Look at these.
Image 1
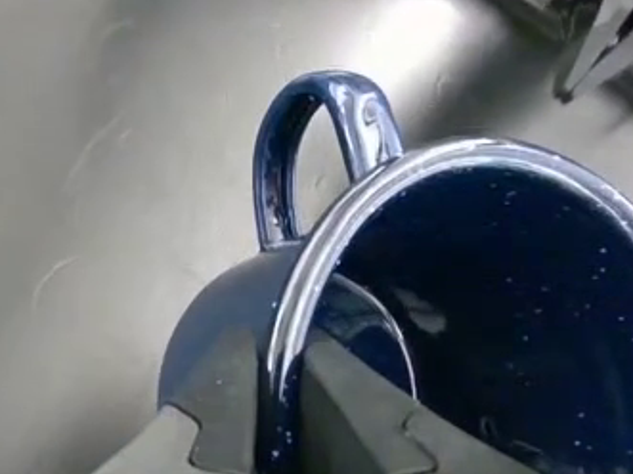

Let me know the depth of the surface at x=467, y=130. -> Depth: 473 mm.
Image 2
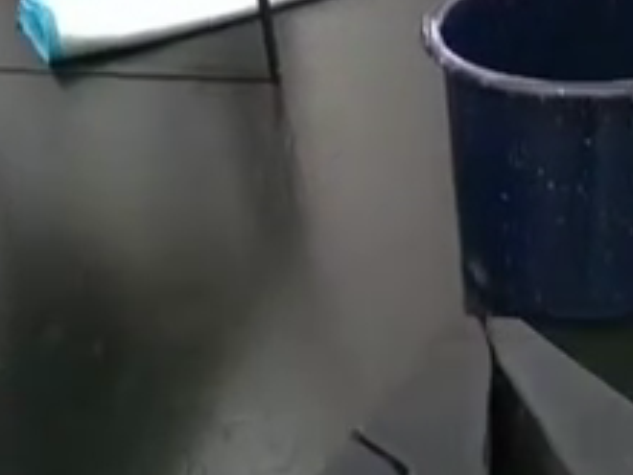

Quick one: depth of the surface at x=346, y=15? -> That's 522 mm.
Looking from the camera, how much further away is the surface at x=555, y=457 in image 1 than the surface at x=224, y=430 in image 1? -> Just about 86 mm.
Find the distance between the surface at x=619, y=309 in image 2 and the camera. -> Close to 285 mm.
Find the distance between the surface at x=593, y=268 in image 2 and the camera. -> 275 mm from the camera.
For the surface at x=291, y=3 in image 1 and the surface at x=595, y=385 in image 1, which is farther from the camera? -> I'd go with the surface at x=291, y=3 in image 1.
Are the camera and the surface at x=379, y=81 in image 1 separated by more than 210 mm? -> Yes.
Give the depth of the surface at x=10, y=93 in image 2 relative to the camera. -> About 493 mm from the camera.
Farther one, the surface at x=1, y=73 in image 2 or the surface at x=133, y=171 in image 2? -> The farther one is the surface at x=1, y=73 in image 2.
